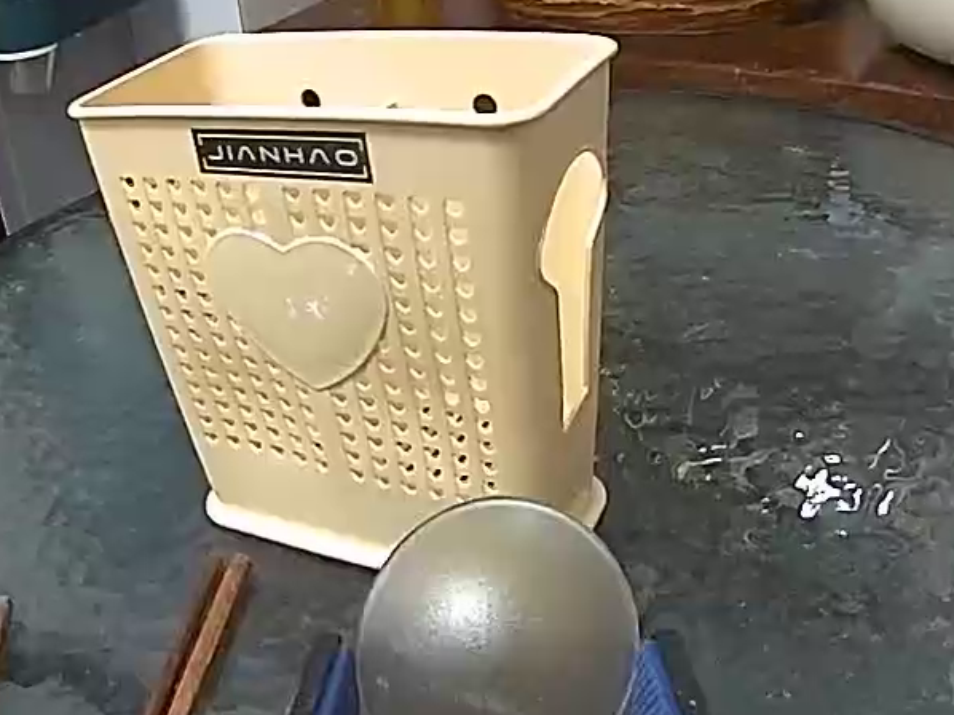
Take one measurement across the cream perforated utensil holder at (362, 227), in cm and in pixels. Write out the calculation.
True size ≈ 16.9 cm
Opposite edges: (342, 32), (342, 557)
Size in pixels = 557 − 32 = 525 px
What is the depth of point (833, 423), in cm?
36.2
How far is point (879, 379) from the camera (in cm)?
38.2
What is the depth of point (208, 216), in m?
0.256
